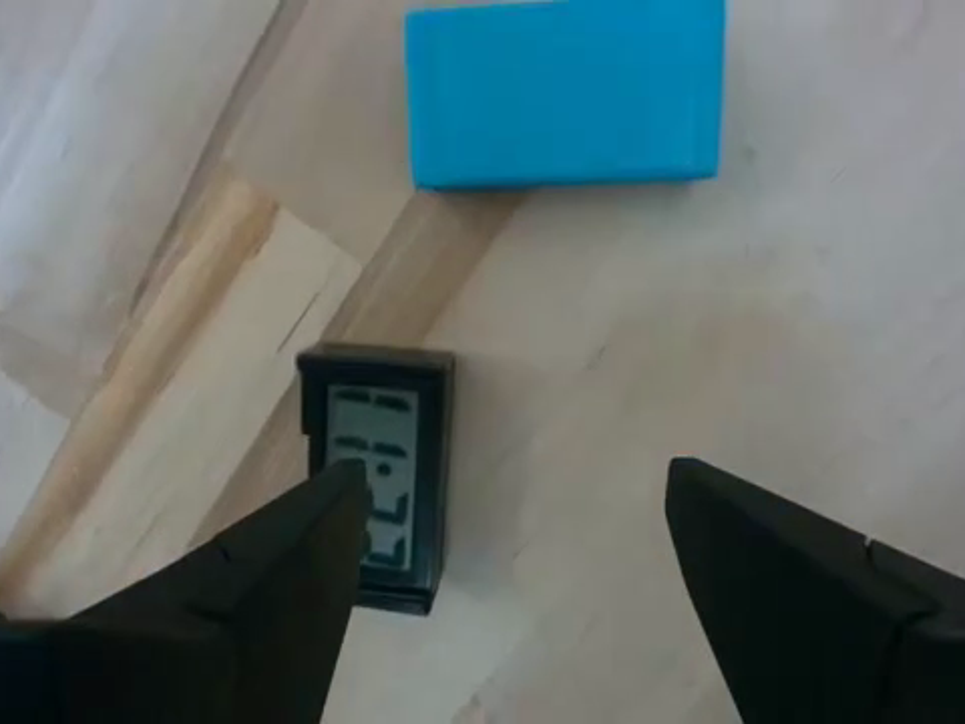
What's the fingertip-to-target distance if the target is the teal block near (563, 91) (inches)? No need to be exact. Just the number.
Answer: 3
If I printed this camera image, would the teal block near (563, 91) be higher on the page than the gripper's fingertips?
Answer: yes
